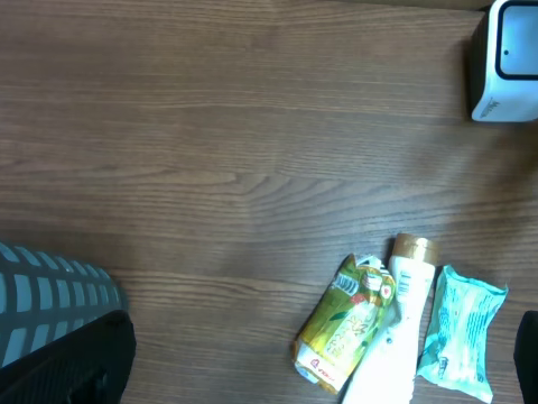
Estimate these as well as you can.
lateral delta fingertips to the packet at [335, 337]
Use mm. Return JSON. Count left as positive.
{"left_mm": -17}
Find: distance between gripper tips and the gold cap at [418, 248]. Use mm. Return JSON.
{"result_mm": 298}
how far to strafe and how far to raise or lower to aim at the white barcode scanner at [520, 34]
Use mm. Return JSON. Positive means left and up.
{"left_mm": -223, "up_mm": 64}
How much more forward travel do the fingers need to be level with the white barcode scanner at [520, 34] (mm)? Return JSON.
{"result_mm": 370}
